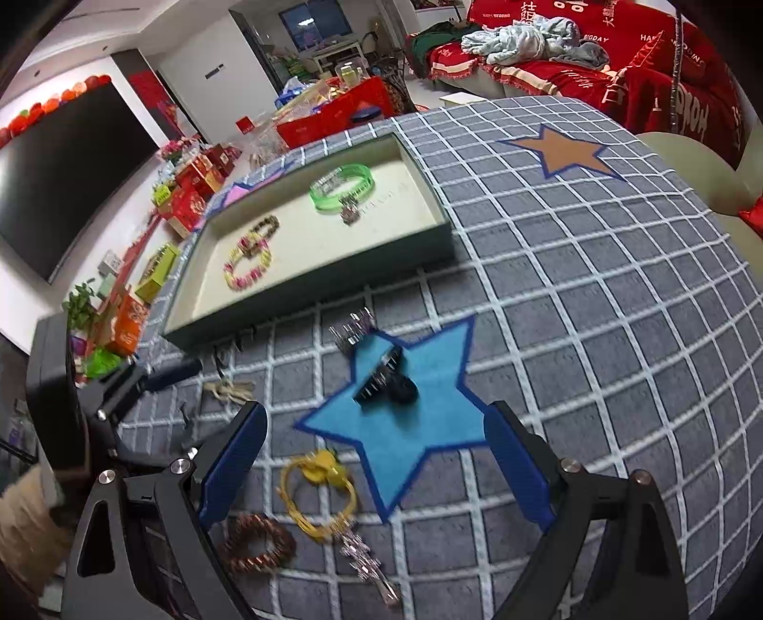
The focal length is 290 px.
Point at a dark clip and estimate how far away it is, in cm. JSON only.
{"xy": [385, 379], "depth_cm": 16.7}
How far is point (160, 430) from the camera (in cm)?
22.7
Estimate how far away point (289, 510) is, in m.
0.149
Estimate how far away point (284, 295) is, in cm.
22.5
